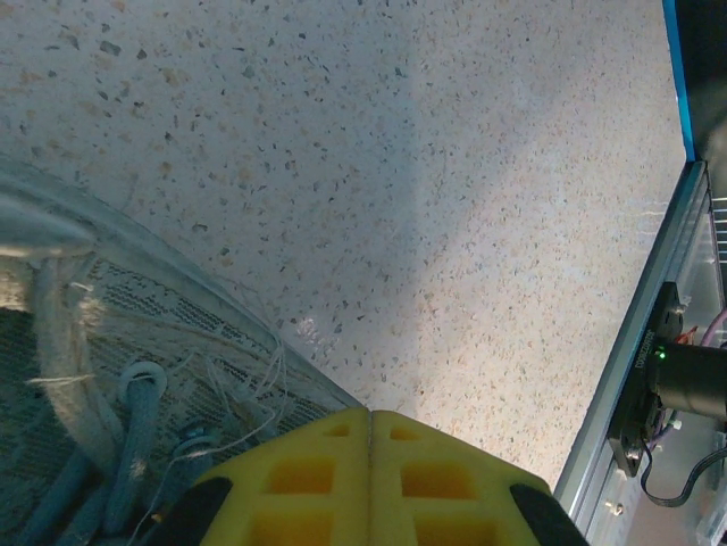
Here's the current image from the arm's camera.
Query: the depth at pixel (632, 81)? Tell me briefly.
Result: Somewhere near 0.381 m.
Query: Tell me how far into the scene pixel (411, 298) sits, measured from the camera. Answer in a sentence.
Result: Its depth is about 0.200 m.
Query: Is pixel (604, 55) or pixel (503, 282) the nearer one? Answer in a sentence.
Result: That's pixel (503, 282).
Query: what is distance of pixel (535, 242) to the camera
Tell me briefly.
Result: Close to 0.275 m.
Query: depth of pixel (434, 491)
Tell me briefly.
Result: Depth: 0.072 m.
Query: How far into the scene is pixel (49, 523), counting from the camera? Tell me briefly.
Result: Close to 0.076 m.
